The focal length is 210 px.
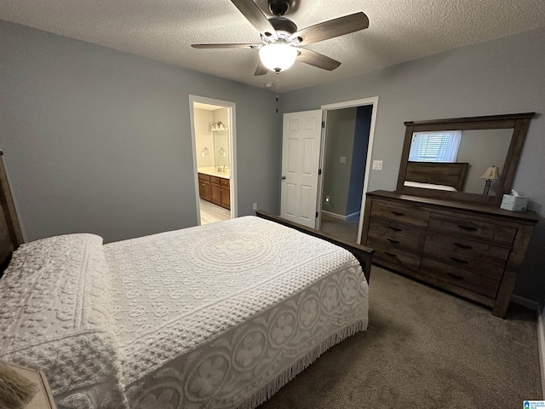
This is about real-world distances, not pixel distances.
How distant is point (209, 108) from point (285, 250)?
200 inches

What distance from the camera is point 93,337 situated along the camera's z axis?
0.67 metres

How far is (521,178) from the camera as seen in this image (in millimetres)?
1900

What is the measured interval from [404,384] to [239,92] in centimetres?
369

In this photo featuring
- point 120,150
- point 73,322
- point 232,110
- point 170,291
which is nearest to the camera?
point 73,322

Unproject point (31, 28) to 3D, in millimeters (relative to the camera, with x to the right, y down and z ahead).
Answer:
(-2145, -1562, 1861)

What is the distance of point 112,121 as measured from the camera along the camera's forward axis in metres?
2.35

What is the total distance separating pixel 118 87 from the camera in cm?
233

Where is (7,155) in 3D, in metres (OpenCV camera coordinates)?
(-2.45, -0.45, 1.93)

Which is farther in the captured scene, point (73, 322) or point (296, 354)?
point (296, 354)

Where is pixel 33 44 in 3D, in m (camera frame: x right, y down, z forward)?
(-2.16, -1.44, 1.89)

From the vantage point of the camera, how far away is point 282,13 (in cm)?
143

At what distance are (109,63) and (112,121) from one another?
1.92ft

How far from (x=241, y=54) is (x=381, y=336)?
2.95m

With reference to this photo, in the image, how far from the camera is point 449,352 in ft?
4.82

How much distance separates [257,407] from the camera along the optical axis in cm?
113

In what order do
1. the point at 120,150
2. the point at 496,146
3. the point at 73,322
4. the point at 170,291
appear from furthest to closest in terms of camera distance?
the point at 120,150, the point at 496,146, the point at 170,291, the point at 73,322

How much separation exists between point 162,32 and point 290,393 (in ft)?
9.69

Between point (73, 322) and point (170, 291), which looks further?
point (170, 291)

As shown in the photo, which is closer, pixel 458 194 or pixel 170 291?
pixel 170 291

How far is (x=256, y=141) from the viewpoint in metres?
3.64

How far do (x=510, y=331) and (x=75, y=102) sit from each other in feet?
14.4

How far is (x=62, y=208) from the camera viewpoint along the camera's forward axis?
2229 millimetres
